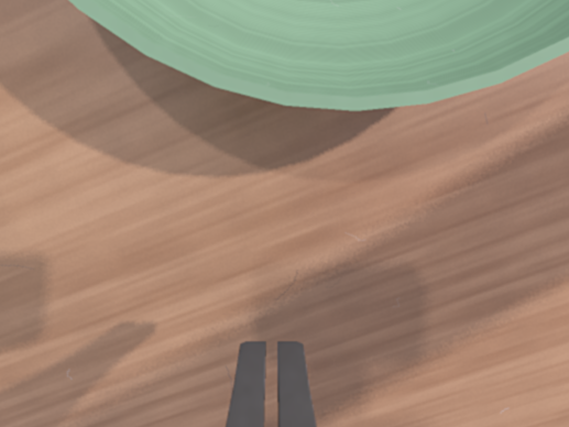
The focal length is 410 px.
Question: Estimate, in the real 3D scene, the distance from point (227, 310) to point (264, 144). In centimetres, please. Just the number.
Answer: 7.2

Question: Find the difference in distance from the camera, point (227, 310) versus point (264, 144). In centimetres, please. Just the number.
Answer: 2.3

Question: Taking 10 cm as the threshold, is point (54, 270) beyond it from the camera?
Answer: yes

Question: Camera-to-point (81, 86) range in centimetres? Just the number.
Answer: 14.0

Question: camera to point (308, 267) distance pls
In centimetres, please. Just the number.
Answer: 16.5

